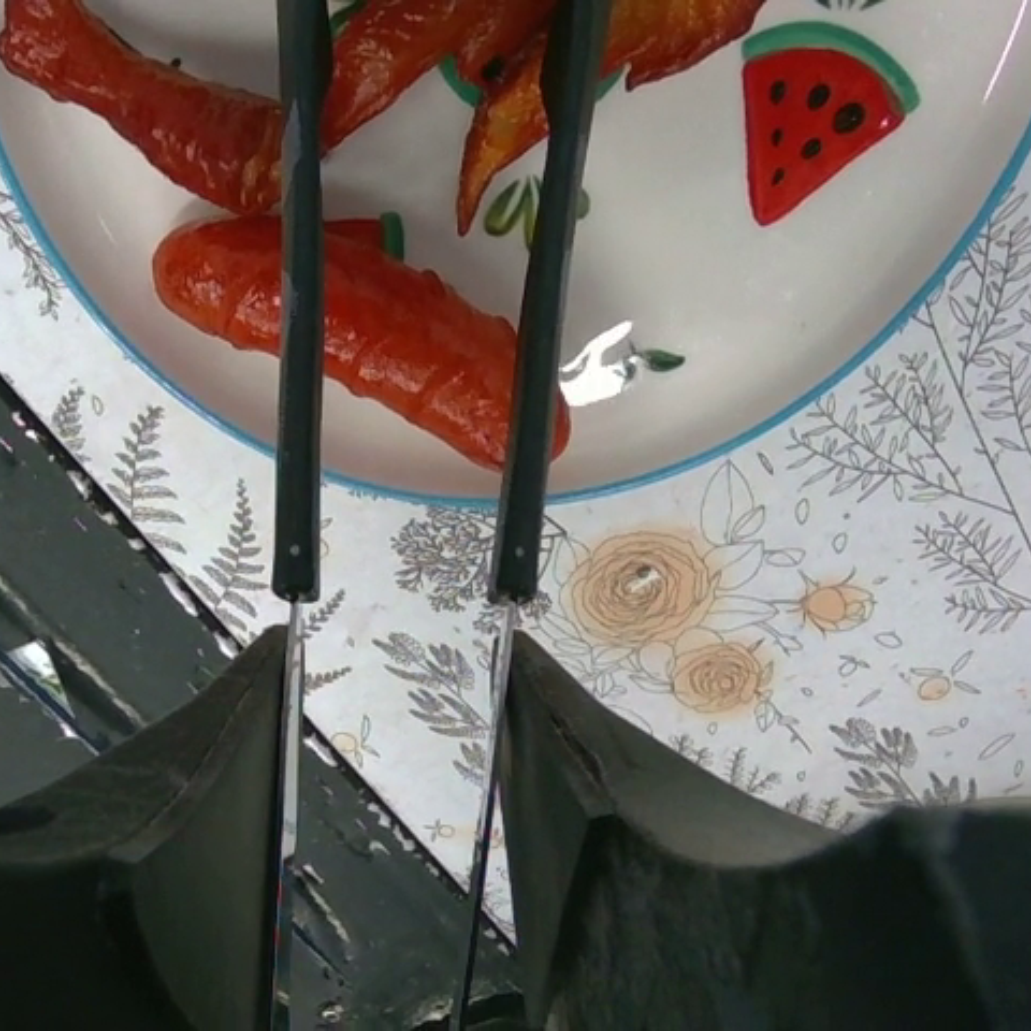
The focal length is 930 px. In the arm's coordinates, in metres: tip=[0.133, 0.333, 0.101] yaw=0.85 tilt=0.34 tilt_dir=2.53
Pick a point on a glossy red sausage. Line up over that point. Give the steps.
Glossy red sausage: at (422, 353)
Where the gripper would land: (412, 438)
Gap right in the image ≈ 0.002 m
Gap up in the image ≈ 0.026 m
Image right, in the arm's axes = (cos(yaw), sin(yaw)) = (cos(0.85), sin(0.85)) = (0.660, 0.751)
Image up, in the arm's axes = (-sin(yaw), cos(yaw)) = (-0.751, 0.660)
Move = gap right × image right + gap up × image up = 0.002 × (0.660, 0.751) + 0.026 × (-0.751, 0.660) = (-0.018, 0.019) m
Goal = tip + move = (0.133, 0.333) + (-0.018, 0.019) = (0.115, 0.352) m
Distance to move = √((-0.018)² + 0.019²) = 0.026 m
Lined up already (within 0.02 m)? 0.026 ≥ 0.02, so no
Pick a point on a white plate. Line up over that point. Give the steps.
White plate: at (776, 301)
Where the gripper would land: (412, 438)
Gap right in the image ≈ 0.079 m
Gap up in the image ≈ 0.030 m
Image right, in the arm's axes = (cos(yaw), sin(yaw)) = (cos(0.85), sin(0.85)) = (0.660, 0.751)
Image up, in the arm's axes = (-sin(yaw), cos(yaw)) = (-0.751, 0.660)
Move = gap right × image right + gap up × image up = 0.079 × (0.660, 0.751) + 0.030 × (-0.751, 0.660) = (0.030, 0.079) m
Goal = tip + move = (0.133, 0.333) + (0.030, 0.079) = (0.163, 0.412) m
Distance to move = √(0.030² + 0.079²) = 0.085 m
Lined up already (within 0.02 m)? 0.085 ≥ 0.02, so no
